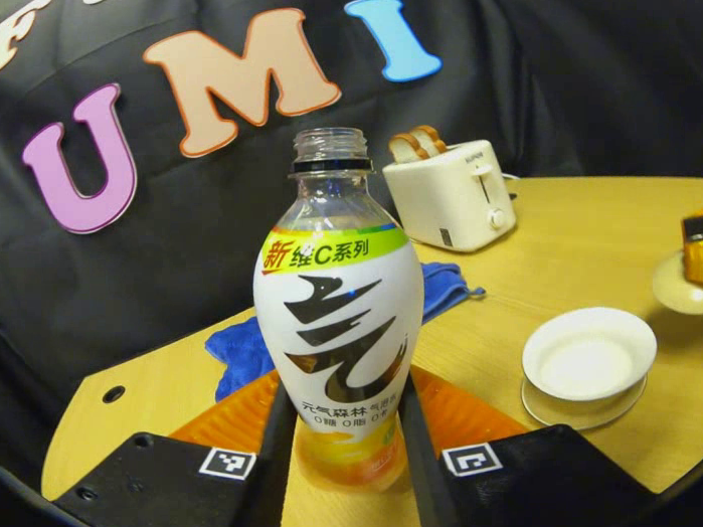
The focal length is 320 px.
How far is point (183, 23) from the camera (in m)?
0.514
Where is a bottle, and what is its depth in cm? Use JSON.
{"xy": [335, 271], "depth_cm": 7.8}
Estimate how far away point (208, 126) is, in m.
0.576
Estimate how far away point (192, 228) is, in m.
0.598
